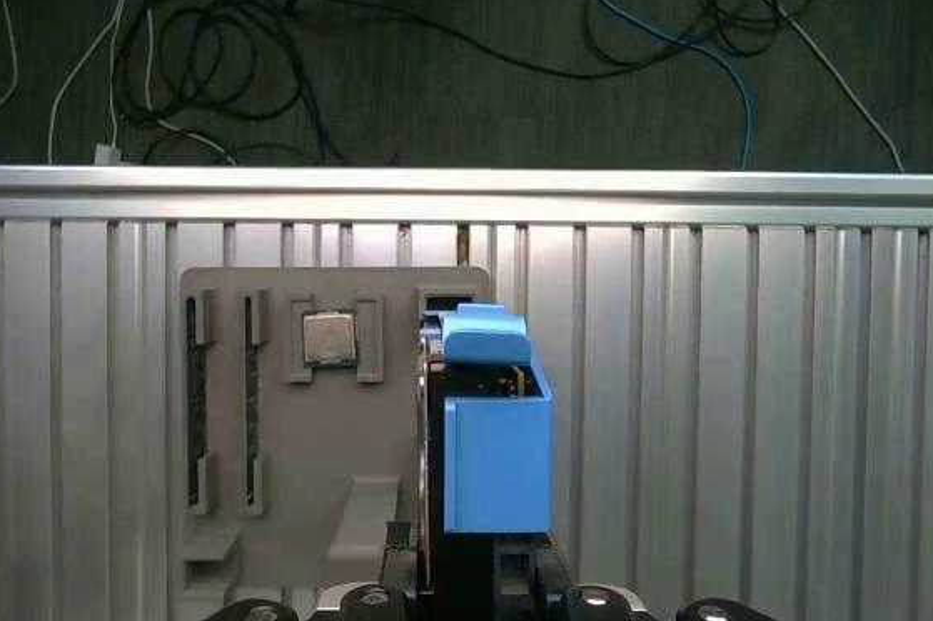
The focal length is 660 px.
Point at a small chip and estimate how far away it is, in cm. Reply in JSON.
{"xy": [327, 329], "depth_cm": 43.1}
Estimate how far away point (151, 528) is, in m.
0.455
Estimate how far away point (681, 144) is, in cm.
128.8
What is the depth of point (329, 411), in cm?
44.4
